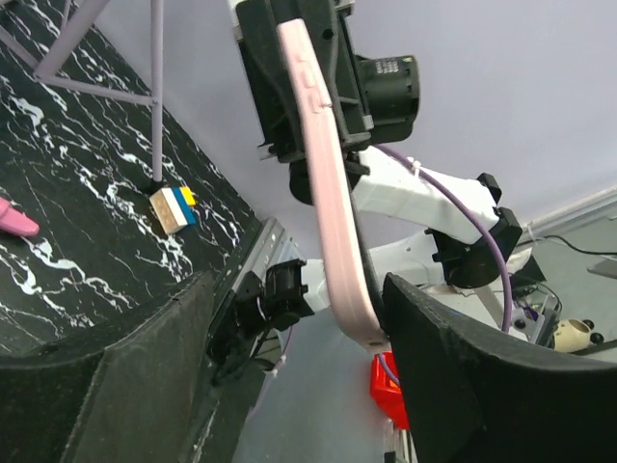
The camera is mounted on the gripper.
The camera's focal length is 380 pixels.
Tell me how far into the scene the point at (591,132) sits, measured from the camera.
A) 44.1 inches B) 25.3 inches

B) 25.3 inches

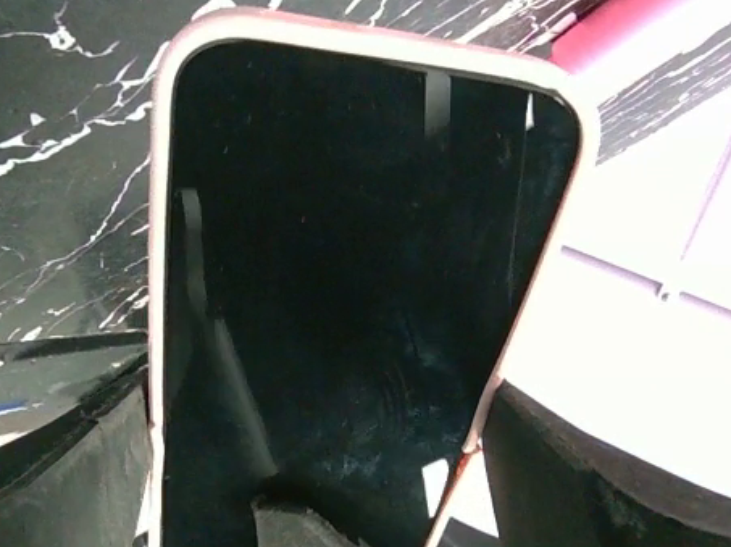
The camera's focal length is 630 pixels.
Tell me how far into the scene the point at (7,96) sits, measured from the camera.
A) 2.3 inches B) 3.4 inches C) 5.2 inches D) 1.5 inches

C) 5.2 inches

